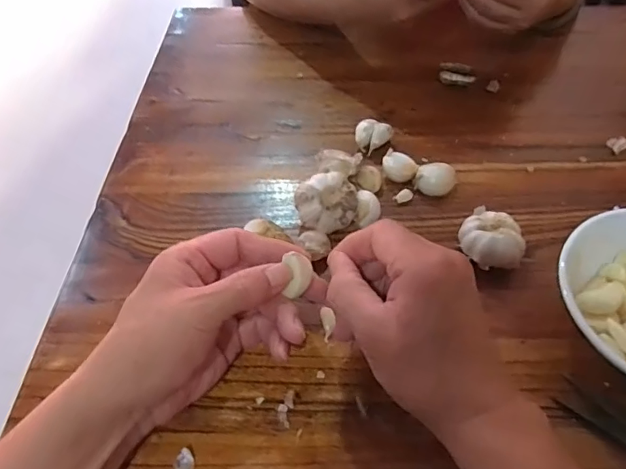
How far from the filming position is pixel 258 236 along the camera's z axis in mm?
338

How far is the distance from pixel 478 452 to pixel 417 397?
0.124 ft

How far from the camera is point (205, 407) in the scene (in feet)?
1.107

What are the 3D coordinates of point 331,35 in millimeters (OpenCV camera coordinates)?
(23, -243, 613)

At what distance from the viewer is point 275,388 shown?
344mm

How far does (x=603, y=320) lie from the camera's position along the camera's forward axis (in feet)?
1.086

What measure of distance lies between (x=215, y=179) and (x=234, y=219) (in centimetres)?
5.5

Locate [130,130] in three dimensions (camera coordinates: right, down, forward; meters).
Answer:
(-0.189, -0.108, 0.522)

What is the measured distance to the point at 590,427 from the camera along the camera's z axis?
1.059ft

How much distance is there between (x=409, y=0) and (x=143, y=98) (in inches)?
11.69

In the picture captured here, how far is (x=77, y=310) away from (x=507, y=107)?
451mm

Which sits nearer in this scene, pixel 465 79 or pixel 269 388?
pixel 269 388

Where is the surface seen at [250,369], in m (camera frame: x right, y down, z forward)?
(-0.044, 0.095, 0.353)

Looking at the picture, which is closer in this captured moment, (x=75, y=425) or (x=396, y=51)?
(x=75, y=425)

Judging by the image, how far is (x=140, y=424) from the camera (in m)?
0.297

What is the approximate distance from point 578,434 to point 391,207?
215 mm

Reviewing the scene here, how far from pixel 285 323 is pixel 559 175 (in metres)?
0.301

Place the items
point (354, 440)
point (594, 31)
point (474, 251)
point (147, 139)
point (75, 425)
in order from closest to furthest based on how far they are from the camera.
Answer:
point (75, 425) < point (354, 440) < point (474, 251) < point (147, 139) < point (594, 31)

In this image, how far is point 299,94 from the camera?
0.547 metres

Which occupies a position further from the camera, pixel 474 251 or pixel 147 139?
pixel 147 139

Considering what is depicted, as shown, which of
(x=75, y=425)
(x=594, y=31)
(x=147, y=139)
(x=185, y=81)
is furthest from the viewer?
(x=594, y=31)

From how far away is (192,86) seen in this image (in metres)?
0.564

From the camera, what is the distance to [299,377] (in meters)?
0.349
